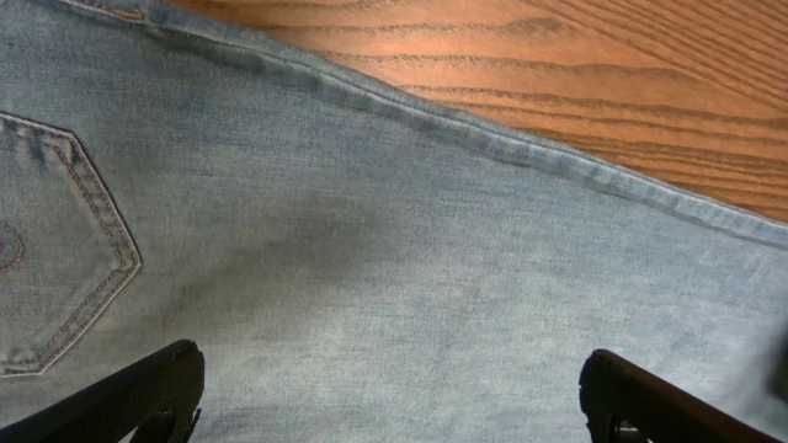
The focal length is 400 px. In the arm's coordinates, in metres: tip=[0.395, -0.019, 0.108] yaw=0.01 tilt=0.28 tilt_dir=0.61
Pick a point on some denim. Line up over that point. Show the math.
Denim: at (371, 247)
Spot straight below the gripper: (340, 223)
Gap right in the image ≈ 0.016 m
Gap up in the image ≈ -0.015 m
Image right, in the arm's axes = (cos(yaw), sin(yaw)) = (cos(0.01), sin(0.01)) = (1.000, 0.010)
Image up, in the arm's axes = (-sin(yaw), cos(yaw)) = (-0.010, 1.000)
Move = gap right × image right + gap up × image up = 0.016 × (1.000, 0.010) + (-0.015) × (-0.010, 1.000) = (0.016, -0.015) m
New position = tip + move = (0.395, -0.019) + (0.016, -0.015) = (0.411, -0.034) m
Distance to move = √(0.016² + (-0.015)²) = 0.022 m
Already lined up (within 0.02 m)? 0.022 ≥ 0.02, so no
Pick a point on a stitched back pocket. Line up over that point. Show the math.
Stitched back pocket: at (62, 247)
Spot straight below the gripper: (340, 223)
Gap right in the image ≈ -0.125 m
Gap up in the image ≈ -0.005 m
Image right, in the arm's axes = (cos(yaw), sin(yaw)) = (cos(0.01), sin(0.01)) = (1.000, 0.010)
Image up, in the arm's axes = (-sin(yaw), cos(yaw)) = (-0.010, 1.000)
Move = gap right × image right + gap up × image up = -0.125 × (1.000, 0.010) + (-0.005) × (-0.010, 1.000) = (-0.125, -0.006) m
New position = tip + move = (0.395, -0.019) + (-0.125, -0.006) = (0.270, -0.025) m
Distance to move = √((-0.125)² + (-0.006)²) = 0.125 m
Already lined up (within 0.02 m)? 0.125 ≥ 0.02, so no
